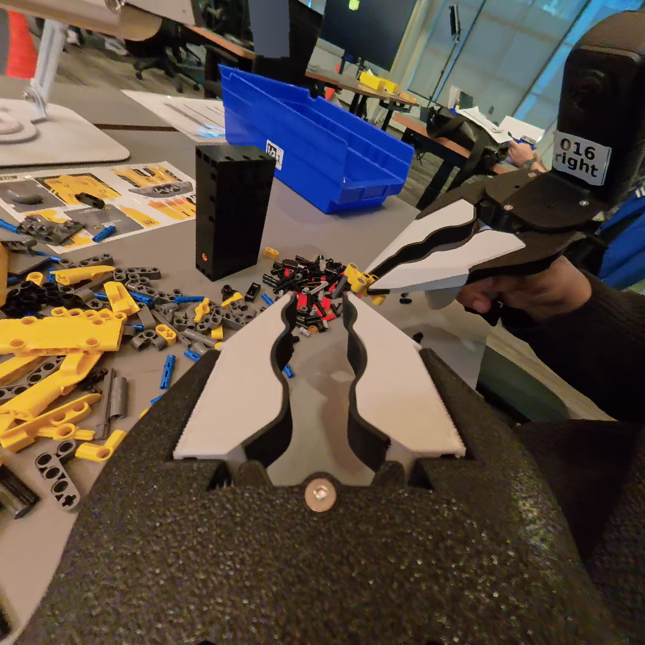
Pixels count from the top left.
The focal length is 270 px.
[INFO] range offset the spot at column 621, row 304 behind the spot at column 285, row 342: 13.3 cm
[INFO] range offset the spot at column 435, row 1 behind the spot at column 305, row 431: 461.4 cm
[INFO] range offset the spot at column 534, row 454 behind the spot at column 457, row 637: 17.9 cm
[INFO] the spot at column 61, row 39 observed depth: 26.8 cm
